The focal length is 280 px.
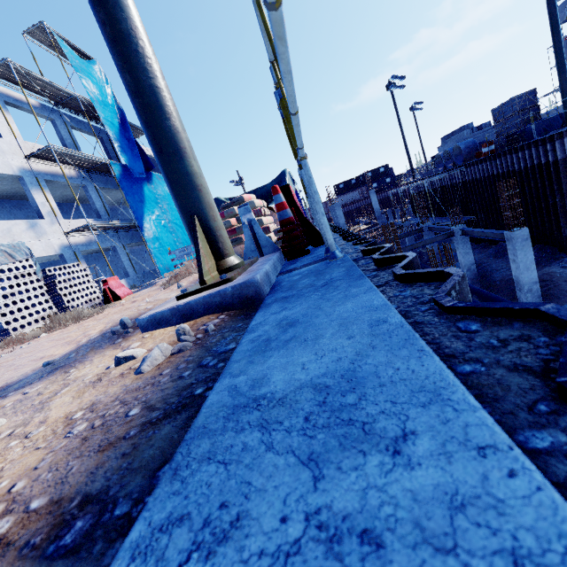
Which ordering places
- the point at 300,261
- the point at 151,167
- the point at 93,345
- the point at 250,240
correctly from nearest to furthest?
the point at 93,345 < the point at 300,261 < the point at 250,240 < the point at 151,167

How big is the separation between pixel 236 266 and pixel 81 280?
10.0 meters

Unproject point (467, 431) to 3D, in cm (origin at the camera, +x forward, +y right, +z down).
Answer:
(43, 28, 22)

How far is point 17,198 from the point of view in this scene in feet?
56.4

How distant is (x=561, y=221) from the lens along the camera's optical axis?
1495 cm

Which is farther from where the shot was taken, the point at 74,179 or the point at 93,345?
the point at 74,179

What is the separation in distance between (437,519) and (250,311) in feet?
5.20

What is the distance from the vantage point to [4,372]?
3289 millimetres

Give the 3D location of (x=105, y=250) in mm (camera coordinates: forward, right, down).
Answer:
(22359, -14010, -2620)

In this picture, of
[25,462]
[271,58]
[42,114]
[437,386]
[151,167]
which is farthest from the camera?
[151,167]

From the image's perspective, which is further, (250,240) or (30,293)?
(30,293)

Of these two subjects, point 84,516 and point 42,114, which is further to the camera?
point 42,114

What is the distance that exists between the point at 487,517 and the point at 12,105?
2246 cm

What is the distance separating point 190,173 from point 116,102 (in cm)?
2441

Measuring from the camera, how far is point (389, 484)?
1.28 ft

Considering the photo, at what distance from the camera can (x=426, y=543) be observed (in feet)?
1.03

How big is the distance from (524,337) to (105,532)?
3.12 ft

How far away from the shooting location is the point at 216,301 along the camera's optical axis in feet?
6.50

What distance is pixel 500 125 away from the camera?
18.1 m

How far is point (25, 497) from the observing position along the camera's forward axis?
0.70 metres

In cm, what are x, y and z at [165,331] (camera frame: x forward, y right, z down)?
(199, -83, 34)

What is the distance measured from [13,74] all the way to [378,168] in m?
60.6

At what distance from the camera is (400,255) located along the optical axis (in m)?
1.67
